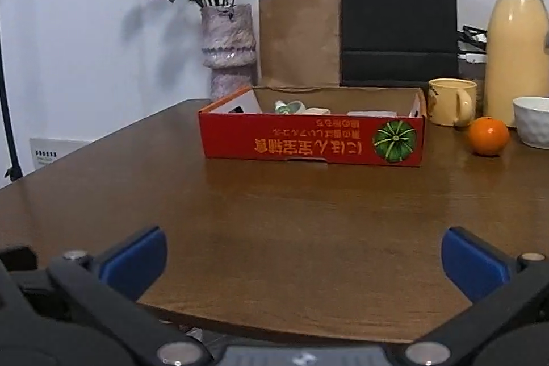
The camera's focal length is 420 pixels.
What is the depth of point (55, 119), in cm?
132.2
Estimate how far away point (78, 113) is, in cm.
128.8
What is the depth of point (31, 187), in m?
0.528
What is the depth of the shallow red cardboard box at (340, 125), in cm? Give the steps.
Actual span ≈ 32.5 cm
Endpoints: (199, 123), (423, 127)
Span in pixels = √((423 - 199)² + (127 - 123)²) = 224 px
Depth = focal length × actual span / span in pixels = 420 × 32.5 / 224 = 60.9 cm
